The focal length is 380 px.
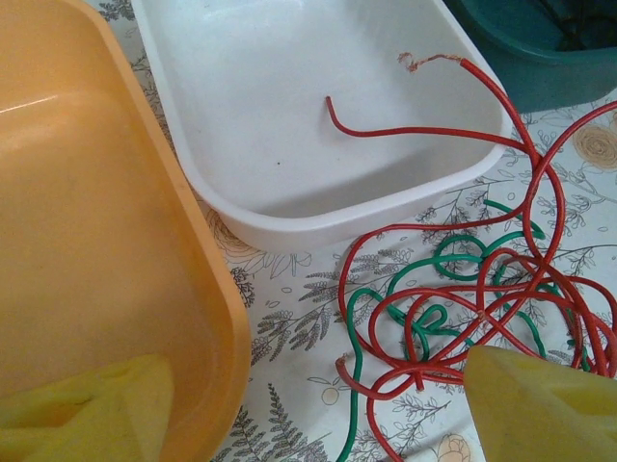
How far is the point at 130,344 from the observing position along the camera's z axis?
0.601 ft

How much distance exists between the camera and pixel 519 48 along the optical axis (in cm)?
20.2

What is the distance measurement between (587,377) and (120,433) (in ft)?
0.30

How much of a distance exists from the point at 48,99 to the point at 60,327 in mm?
140

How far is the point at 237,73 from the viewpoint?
258 mm

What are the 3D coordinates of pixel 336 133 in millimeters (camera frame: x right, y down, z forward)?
(16, -65, 246)

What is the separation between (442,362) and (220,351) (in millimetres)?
111

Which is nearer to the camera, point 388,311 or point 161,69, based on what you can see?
point 161,69

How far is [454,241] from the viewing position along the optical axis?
22.5 cm

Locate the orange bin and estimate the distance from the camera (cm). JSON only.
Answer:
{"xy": [96, 241], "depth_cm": 20.2}

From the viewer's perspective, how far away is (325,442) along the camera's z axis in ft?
0.58

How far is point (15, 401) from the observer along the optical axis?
0.07 meters

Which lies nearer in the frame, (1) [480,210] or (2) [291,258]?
(2) [291,258]

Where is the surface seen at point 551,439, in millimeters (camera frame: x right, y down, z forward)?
(39, 34, 61)

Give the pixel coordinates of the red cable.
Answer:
(540, 164)

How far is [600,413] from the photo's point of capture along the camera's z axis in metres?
0.07

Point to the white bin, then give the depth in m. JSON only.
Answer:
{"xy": [289, 221], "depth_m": 0.148}

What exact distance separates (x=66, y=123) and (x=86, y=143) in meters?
0.02

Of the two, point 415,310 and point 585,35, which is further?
point 585,35

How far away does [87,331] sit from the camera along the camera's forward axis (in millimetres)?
184
